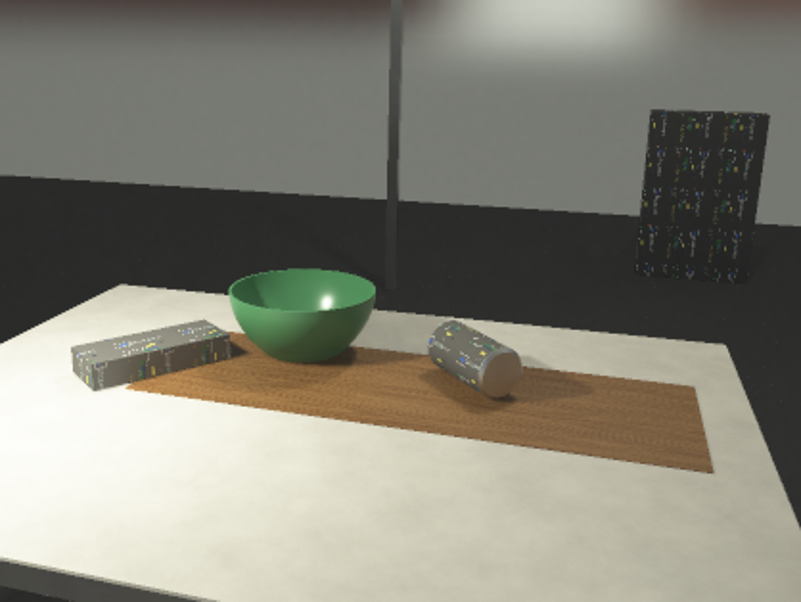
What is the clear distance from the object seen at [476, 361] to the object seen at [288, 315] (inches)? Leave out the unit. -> 3.7
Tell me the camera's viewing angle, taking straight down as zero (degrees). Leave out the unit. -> 73
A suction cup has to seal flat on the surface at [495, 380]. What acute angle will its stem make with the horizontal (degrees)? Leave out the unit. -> 0
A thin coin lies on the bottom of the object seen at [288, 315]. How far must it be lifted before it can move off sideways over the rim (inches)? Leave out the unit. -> 3.4
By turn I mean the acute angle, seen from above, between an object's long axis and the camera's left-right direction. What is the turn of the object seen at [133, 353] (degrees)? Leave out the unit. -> 40
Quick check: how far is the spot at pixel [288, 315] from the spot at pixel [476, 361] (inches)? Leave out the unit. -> 9.6
